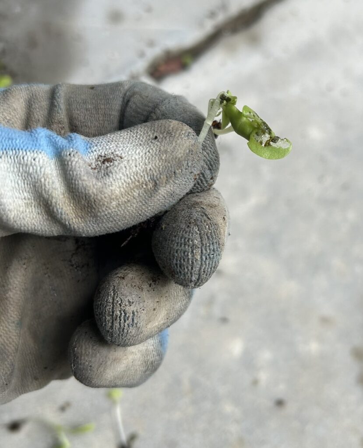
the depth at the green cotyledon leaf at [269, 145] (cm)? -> 22.3
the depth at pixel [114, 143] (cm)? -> 21.7
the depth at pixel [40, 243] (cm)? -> 25.7
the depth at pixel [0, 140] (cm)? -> 21.0
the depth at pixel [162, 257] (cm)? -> 22.0
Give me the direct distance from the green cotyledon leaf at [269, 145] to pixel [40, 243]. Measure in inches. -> 3.9
